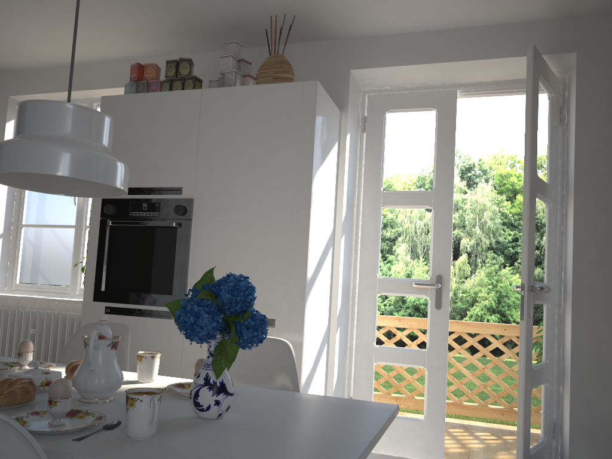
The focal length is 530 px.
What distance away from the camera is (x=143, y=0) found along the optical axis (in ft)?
9.84

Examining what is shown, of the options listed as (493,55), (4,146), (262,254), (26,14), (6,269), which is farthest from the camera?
(6,269)

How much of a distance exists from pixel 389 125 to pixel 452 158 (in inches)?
368

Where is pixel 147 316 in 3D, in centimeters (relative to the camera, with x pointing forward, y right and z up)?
(298, -89, -37)

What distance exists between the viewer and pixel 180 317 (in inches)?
49.3

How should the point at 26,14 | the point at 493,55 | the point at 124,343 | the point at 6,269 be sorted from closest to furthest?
the point at 124,343 < the point at 493,55 < the point at 26,14 < the point at 6,269

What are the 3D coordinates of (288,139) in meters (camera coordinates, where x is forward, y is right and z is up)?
(2.81, -0.09, 0.59)

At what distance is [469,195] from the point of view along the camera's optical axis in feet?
39.1

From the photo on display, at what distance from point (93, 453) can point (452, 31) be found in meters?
2.97

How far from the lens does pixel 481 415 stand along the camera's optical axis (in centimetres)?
515

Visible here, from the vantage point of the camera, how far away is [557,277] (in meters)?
3.11

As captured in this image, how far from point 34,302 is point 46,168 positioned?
2891 millimetres

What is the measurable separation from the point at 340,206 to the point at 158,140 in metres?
1.14

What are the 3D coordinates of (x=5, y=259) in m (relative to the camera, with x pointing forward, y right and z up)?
(4.15, -2.36, -0.07)

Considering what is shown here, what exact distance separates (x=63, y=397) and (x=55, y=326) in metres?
2.76

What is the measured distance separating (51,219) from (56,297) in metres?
0.66

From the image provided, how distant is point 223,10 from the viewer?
10.0 feet

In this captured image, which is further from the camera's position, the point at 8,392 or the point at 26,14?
the point at 26,14

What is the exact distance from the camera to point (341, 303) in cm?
326

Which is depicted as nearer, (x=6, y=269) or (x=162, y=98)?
(x=162, y=98)

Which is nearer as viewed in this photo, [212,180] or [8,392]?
[8,392]

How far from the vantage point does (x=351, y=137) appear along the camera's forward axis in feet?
11.0

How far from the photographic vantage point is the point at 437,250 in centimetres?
333
